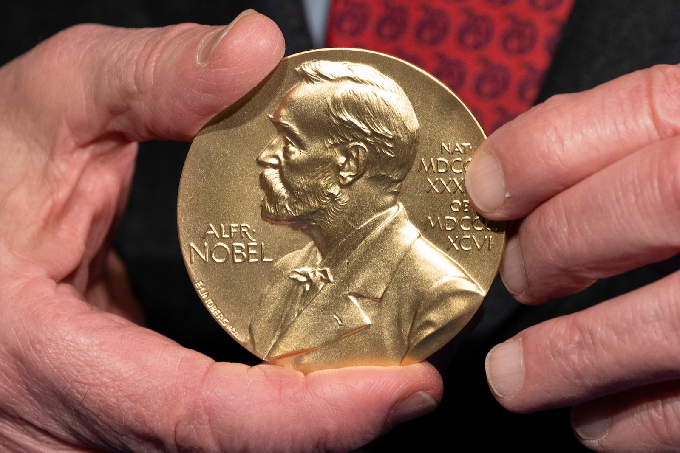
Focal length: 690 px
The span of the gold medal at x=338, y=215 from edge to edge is 65 millimeters.
